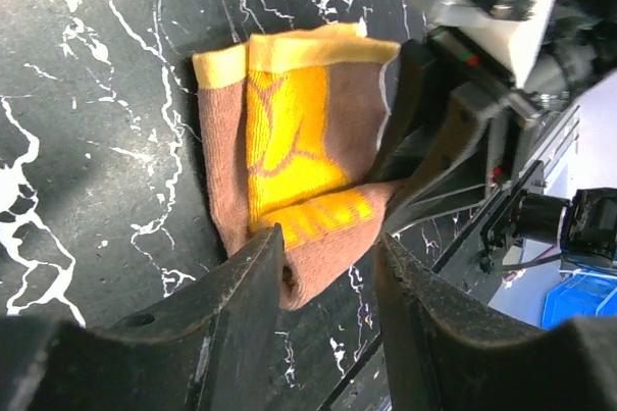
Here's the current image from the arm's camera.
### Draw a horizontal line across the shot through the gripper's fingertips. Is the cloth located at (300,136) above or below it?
above

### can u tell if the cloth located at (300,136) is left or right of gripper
left

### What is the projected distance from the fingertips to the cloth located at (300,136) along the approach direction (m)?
0.099

